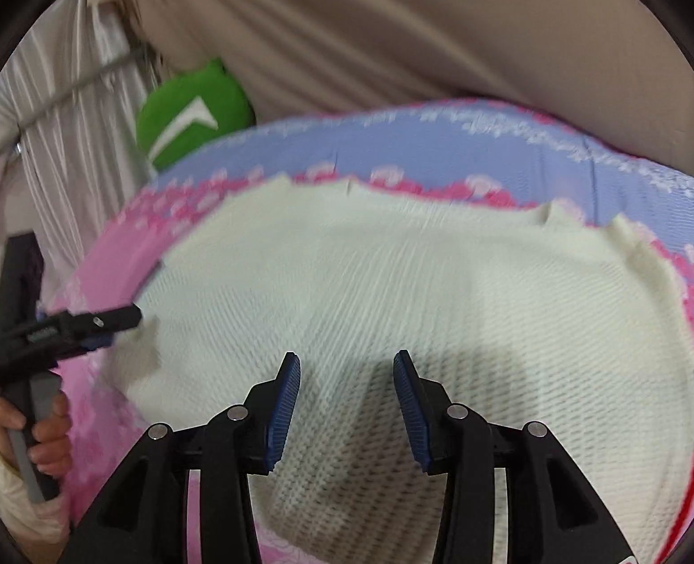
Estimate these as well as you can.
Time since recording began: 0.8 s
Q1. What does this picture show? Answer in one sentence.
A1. A wrist or hand-held camera looks past two black gripper fingers at a white, textured piece of fabric spread out on a patterned bed cover.

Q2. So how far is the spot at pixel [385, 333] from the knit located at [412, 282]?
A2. 3.5 cm

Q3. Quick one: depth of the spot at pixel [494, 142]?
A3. 26.3 cm

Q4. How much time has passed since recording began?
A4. 0.8 s

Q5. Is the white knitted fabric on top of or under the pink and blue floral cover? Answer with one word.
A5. On

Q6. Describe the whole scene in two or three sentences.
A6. A large off-white knitted cloth or garment lies on a pink and blue floral cover, with a gripper's two black fingers in front of it. A round green item with a white mark sits further back, near a grey curtain and a beige backdrop. At the left edge, a person's hand holds another black device.

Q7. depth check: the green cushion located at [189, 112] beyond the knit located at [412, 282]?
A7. Yes

